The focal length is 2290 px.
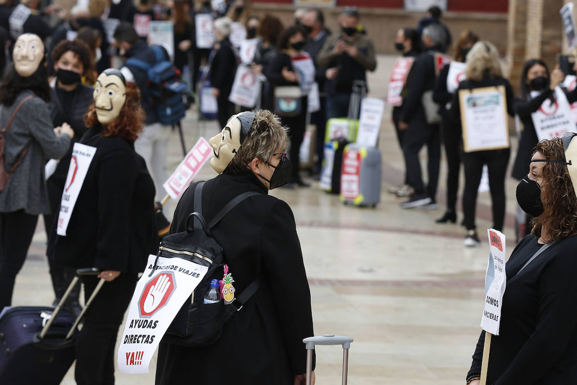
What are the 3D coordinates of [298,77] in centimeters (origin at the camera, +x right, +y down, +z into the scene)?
(12, -148, 2960)

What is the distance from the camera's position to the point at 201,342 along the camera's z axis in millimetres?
8544

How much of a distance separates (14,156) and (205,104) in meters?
24.1

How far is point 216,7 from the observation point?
4956 cm

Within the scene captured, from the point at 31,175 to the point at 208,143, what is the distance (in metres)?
4.66

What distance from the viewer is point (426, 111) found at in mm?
28621

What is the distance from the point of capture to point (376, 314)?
62.3 ft

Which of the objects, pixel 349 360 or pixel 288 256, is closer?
pixel 288 256

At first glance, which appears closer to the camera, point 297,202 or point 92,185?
point 92,185

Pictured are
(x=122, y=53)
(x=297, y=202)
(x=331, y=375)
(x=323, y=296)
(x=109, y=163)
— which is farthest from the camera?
(x=297, y=202)

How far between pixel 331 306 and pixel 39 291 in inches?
97.5

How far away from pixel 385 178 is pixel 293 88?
5630mm

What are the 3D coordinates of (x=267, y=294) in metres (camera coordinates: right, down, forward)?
(-0.08, 0.39, 8.88)

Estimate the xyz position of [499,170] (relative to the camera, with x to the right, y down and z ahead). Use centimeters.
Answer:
(225, -24, 2450)

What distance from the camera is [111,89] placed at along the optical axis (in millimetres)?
12698

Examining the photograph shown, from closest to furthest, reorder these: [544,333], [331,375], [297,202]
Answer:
[544,333], [331,375], [297,202]

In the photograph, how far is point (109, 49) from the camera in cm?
4152

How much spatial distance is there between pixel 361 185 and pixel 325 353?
41.2 ft

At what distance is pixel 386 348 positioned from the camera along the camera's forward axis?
16.9m

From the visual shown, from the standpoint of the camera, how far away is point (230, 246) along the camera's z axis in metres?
8.75

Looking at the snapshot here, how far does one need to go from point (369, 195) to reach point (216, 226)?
2039cm

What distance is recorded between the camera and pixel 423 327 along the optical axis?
18287 millimetres

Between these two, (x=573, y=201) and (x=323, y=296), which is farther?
(x=323, y=296)
